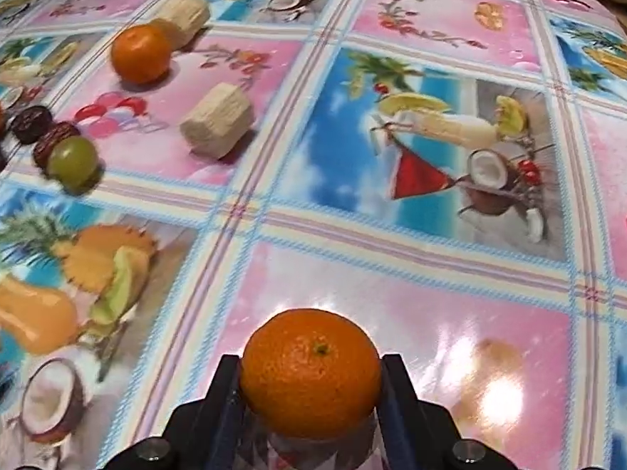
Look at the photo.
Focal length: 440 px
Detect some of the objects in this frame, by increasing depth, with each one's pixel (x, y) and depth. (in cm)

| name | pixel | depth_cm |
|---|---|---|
| green grape | [74, 162] | 17.4 |
| beige cylindrical chunk | [214, 127] | 17.6 |

